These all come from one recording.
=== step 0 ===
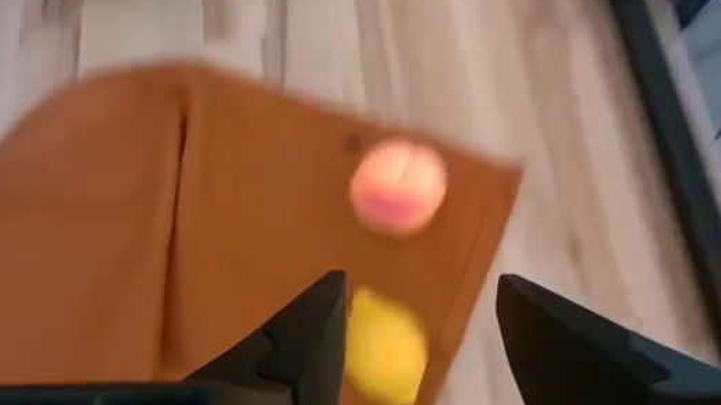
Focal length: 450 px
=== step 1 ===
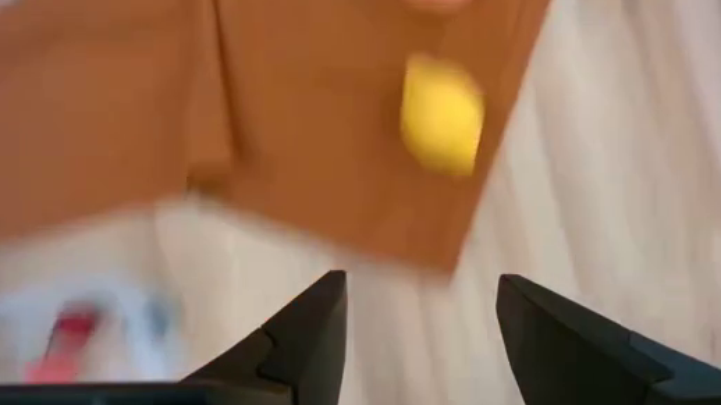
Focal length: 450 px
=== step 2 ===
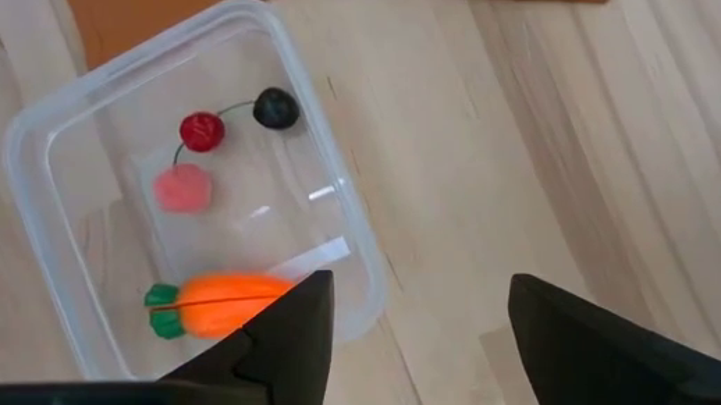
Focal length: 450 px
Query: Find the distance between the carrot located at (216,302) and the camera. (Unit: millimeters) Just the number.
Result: 251
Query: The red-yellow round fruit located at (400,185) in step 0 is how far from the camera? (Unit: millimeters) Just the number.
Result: 246
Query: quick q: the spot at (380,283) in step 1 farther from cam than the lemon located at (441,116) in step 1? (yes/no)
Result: Yes
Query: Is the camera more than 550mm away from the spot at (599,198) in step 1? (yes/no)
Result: No
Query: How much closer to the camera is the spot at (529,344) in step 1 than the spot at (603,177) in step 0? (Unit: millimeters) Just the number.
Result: 198
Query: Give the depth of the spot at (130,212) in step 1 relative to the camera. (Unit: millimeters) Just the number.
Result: 304
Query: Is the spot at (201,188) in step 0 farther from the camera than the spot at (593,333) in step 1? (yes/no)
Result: Yes
